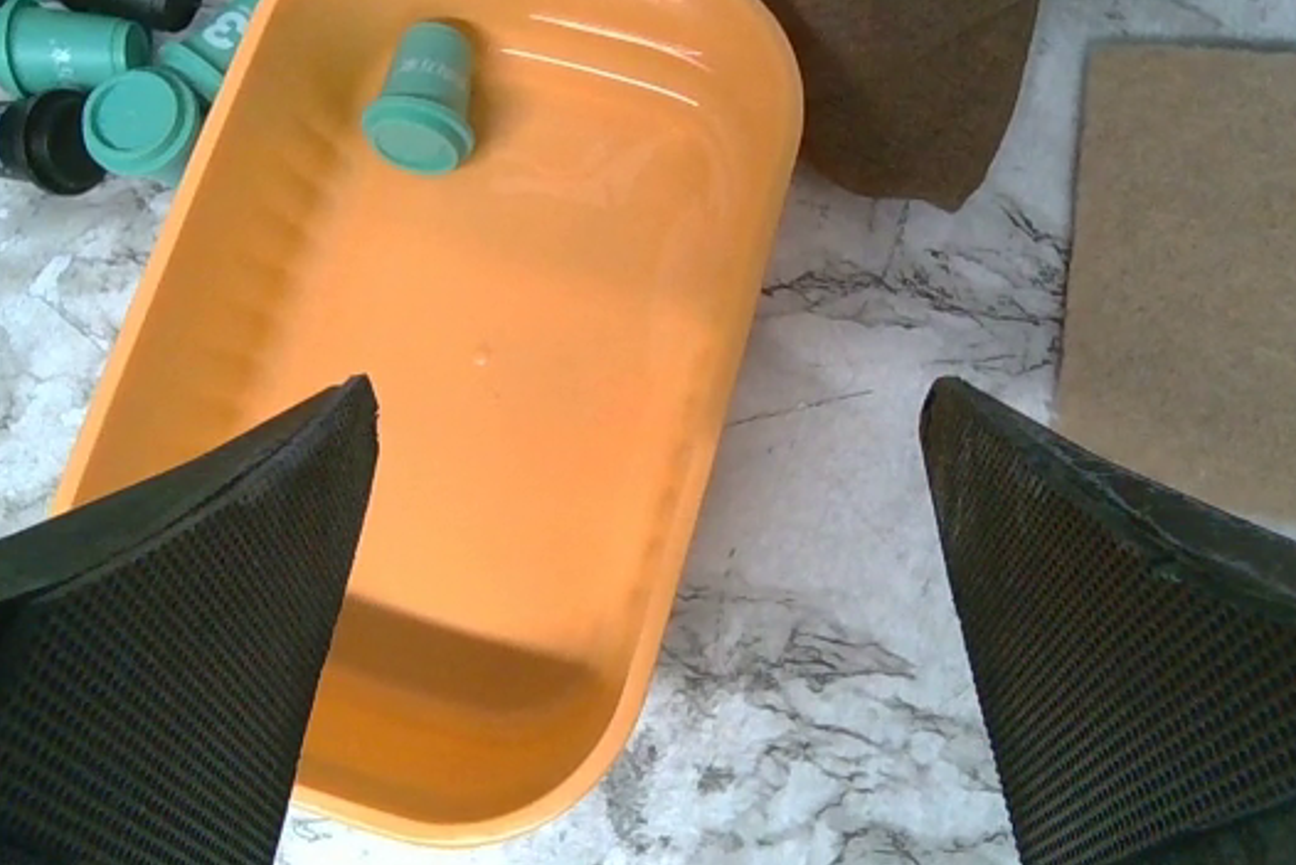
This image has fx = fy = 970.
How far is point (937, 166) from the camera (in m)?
0.311
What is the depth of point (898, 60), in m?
0.294
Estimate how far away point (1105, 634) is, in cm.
8.9
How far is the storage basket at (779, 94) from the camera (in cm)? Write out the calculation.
Physical span ≈ 16.4 cm
Edges: (142, 278), (718, 450)
Span in the image = √((718 - 142)² + (450 - 278)²) = 601 px
Distance from the camera = focal length · physical span / span in the image = 970 · 16.4 / 601 = 26.5 cm
